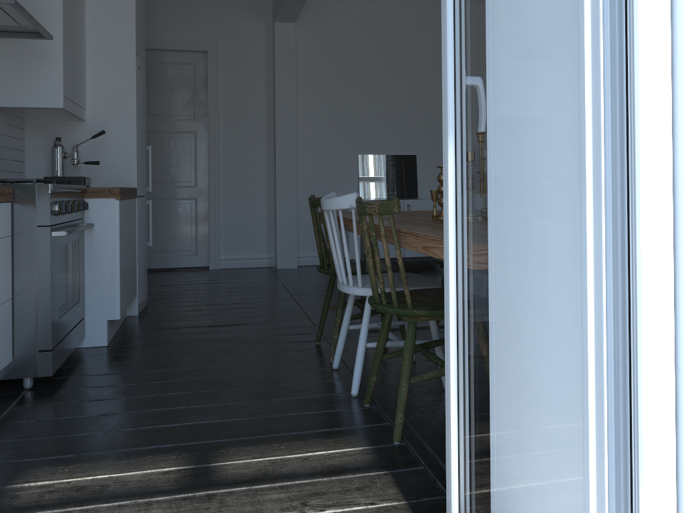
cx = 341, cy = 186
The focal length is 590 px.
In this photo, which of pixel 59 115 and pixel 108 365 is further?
pixel 59 115

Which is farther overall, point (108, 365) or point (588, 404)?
point (108, 365)

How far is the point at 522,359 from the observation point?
13.6m

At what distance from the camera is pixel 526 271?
14258mm

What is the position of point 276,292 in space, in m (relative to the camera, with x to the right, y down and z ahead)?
(-0.55, 0.88, 4.90)

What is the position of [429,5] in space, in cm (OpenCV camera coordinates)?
(102, -212, 690)

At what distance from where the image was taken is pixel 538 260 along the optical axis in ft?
47.4

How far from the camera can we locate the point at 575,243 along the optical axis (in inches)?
584

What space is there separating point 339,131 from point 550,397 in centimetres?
1011

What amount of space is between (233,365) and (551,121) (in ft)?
44.3

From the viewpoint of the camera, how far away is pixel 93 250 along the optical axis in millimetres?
3241

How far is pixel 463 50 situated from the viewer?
13244 mm

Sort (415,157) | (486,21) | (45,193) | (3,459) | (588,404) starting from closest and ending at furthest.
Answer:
1. (588,404)
2. (3,459)
3. (45,193)
4. (415,157)
5. (486,21)

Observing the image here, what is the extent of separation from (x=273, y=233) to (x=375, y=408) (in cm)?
431

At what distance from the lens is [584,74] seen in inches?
32.4

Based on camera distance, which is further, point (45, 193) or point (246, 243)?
point (246, 243)

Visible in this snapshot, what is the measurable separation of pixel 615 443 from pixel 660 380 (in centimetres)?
13

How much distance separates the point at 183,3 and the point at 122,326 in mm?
3856

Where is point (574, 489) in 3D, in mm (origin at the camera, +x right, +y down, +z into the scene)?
(5116, 6657, 12927)

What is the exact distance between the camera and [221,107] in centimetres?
638

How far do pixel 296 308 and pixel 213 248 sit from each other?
7.78 feet

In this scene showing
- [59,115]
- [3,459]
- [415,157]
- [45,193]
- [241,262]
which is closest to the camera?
[3,459]

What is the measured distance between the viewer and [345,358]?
2.97 metres
